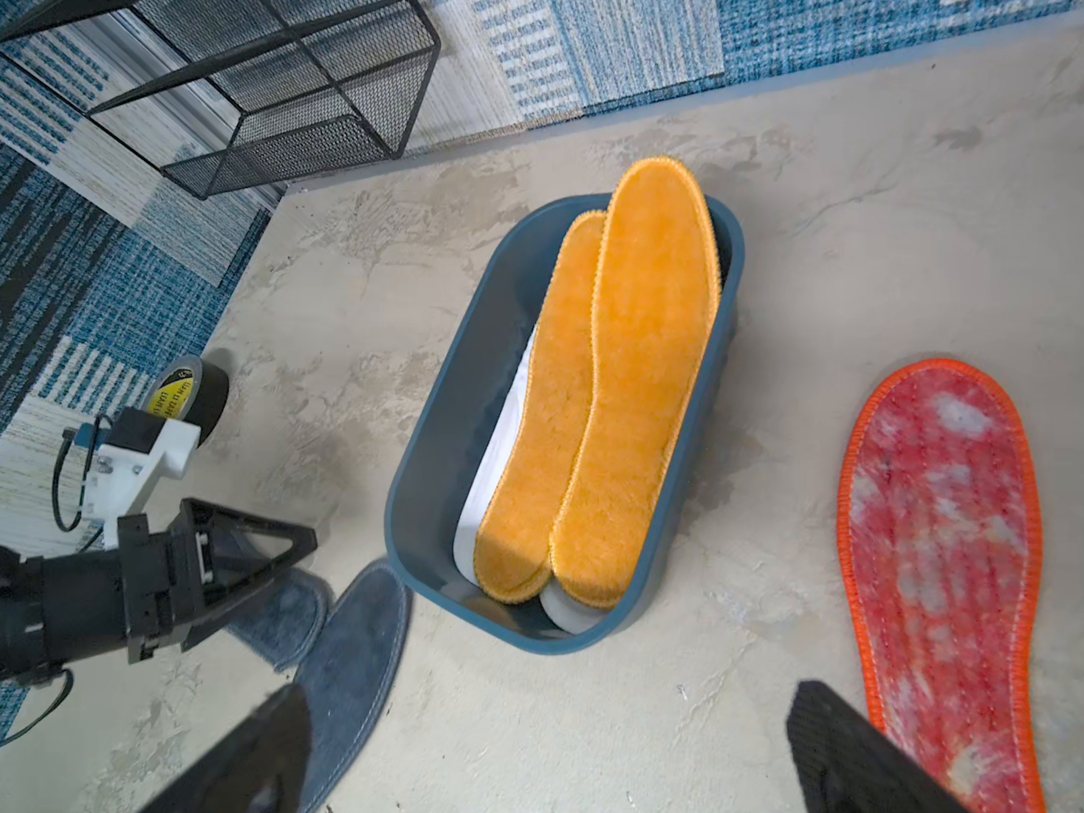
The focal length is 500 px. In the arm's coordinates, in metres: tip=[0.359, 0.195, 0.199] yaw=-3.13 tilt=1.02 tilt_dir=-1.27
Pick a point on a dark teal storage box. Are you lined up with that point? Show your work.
Dark teal storage box: at (434, 424)
Where the gripper would land if it went straight down: (713, 723)
Error right in the picture ≈ -0.139 m
Error up in the picture ≈ 0.154 m
Picture right, in the arm's axes = (cos(yaw), sin(yaw)) = (cos(-3.13), sin(-3.13)) = (-1.000, -0.012)
Picture up, in the arm's axes = (-sin(yaw), cos(yaw)) = (0.012, -1.000)
Move = error right · picture right + error up · picture up = -0.139 · (-1.000, -0.012) + 0.154 · (0.012, -1.000) = (0.141, -0.152) m
New position = tip + move = (0.359, 0.195) + (0.141, -0.152) = (0.500, 0.043) m
Length of the move = √(0.141² + (-0.152)²) = 0.207 m
Lined up (within 0.02 m)? 0.207 ≥ 0.02, so no
